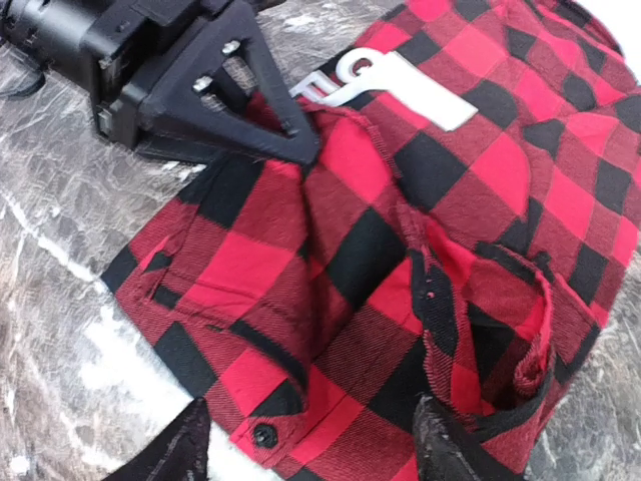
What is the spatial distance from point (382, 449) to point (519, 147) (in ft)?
0.599

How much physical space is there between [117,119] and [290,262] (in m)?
0.097

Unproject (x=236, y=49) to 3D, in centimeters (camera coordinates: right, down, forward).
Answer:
(-3.1, -7.9, 12.5)

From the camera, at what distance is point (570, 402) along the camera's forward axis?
0.536ft

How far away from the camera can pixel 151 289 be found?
160 millimetres

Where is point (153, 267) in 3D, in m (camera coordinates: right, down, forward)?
(-0.081, 0.013, 0.163)

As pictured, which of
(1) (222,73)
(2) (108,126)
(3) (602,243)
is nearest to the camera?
(2) (108,126)

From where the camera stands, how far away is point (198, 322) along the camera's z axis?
0.494 ft

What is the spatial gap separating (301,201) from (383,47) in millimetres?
144

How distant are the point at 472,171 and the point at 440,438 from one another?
0.488 ft

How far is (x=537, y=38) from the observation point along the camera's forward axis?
0.215m

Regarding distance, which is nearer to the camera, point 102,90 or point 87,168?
point 102,90

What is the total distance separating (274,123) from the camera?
6.56 inches

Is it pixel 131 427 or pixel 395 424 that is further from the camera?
pixel 131 427

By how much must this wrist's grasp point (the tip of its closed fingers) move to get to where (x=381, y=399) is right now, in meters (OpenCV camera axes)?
(0.031, 0.019, 0.047)

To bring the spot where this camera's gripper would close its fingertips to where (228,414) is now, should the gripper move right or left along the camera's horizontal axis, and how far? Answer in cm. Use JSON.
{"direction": "left", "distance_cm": 4.0}

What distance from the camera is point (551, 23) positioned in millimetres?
233

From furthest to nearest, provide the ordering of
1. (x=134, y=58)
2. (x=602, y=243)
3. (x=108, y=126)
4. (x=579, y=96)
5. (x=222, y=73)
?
1. (x=579, y=96)
2. (x=602, y=243)
3. (x=222, y=73)
4. (x=108, y=126)
5. (x=134, y=58)

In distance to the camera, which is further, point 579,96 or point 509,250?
point 579,96

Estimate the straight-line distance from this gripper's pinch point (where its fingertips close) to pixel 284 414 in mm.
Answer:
51

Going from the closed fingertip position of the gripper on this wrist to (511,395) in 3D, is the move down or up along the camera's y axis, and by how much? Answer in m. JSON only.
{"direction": "down", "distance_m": 0.030}

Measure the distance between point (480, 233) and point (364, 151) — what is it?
77mm

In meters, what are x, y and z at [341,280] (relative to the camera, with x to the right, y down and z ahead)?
(0.013, 0.018, 0.155)

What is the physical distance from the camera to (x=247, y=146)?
13.4 centimetres

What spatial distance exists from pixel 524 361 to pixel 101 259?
0.845 feet

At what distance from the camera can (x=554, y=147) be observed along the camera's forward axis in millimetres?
193

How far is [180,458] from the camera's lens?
0.068 m
